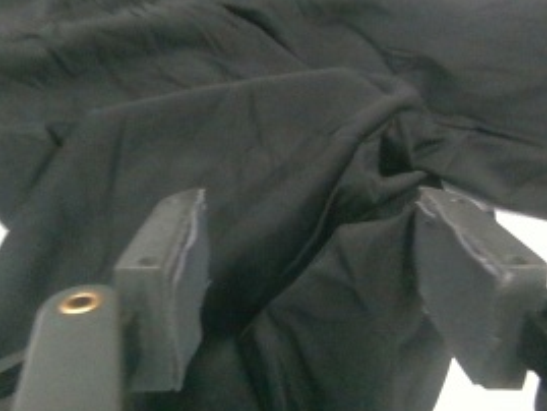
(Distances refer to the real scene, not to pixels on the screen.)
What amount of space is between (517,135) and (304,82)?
0.106 meters

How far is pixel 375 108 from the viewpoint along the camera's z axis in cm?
18.6

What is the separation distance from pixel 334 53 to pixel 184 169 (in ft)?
0.345

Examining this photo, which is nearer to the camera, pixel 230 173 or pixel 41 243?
pixel 41 243

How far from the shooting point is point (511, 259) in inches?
2.83

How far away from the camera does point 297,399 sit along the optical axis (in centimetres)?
12.2

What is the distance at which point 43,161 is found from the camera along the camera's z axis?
0.157m

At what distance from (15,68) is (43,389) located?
0.533 ft

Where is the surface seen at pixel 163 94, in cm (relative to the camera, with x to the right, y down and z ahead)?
(-4.6, -4.7, 18.4)

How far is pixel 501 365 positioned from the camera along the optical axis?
0.234ft

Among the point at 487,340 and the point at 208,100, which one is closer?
the point at 487,340

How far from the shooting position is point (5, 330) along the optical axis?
0.369ft

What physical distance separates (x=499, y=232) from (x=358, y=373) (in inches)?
2.61

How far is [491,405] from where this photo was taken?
15.7 centimetres

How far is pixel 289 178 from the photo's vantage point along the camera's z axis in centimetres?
16.5

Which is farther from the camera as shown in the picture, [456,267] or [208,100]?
[208,100]

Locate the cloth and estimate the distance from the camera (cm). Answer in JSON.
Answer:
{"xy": [242, 104], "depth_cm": 17.4}

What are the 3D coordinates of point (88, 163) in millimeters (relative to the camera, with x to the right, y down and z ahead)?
(-64, -14, 150)
